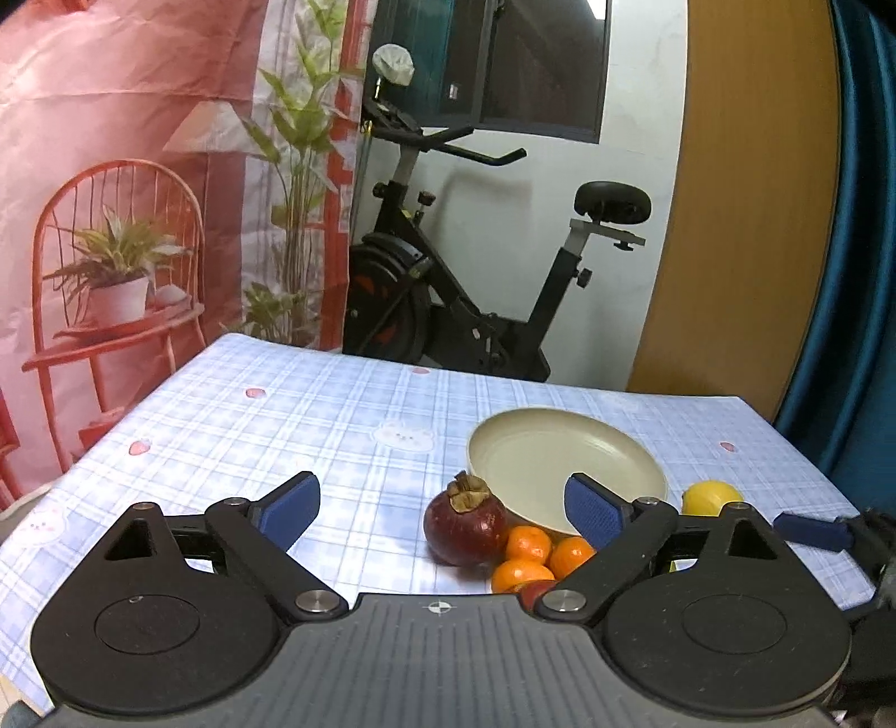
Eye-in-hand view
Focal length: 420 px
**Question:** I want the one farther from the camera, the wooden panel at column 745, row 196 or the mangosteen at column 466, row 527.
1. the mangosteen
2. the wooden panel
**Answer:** 2

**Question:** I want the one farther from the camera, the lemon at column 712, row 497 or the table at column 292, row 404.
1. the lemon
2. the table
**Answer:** 2

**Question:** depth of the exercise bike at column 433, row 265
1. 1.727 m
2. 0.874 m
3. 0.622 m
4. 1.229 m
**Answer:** 4

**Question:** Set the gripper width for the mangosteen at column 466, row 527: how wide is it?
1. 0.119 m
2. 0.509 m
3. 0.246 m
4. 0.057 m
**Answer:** 4

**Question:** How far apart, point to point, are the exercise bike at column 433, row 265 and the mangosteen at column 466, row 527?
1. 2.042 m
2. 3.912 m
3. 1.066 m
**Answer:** 3

